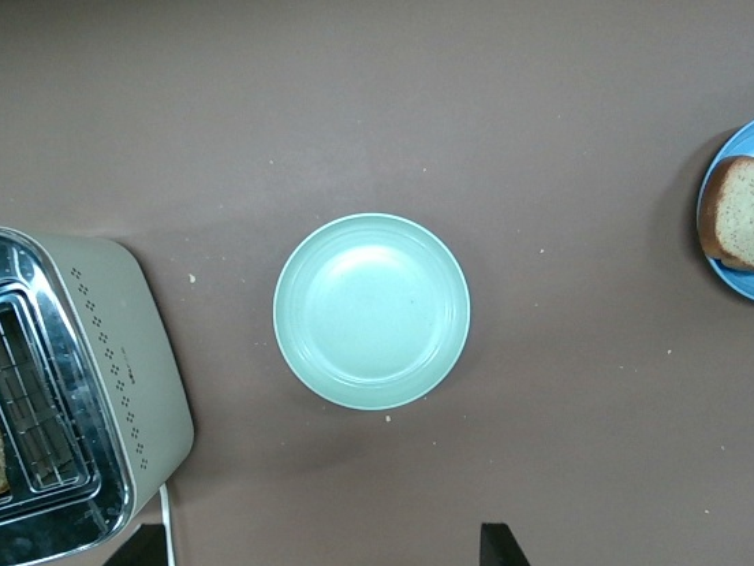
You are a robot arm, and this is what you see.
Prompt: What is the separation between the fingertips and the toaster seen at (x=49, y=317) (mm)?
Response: 304 mm

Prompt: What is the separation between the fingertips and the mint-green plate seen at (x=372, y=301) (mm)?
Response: 399 mm

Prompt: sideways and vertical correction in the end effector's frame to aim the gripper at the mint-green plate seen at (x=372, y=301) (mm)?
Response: right: 23 mm / up: 62 mm

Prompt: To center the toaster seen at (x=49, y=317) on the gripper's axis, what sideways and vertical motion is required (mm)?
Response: left: 210 mm / up: 55 mm

